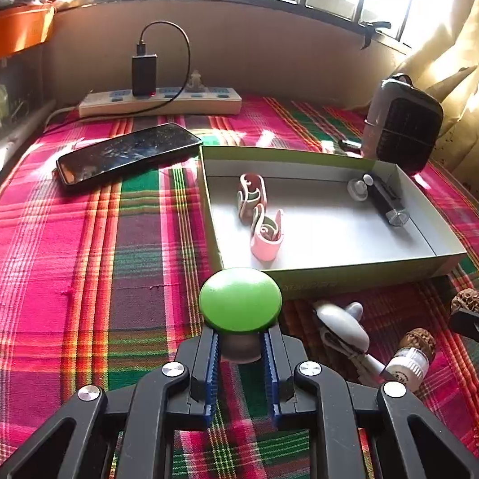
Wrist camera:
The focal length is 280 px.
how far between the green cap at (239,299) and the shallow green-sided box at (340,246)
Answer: 14.9 cm
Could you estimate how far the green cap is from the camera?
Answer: 11.0 cm
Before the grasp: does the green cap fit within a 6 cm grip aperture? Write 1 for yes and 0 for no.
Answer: 1
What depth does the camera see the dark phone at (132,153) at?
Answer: 26.7 cm
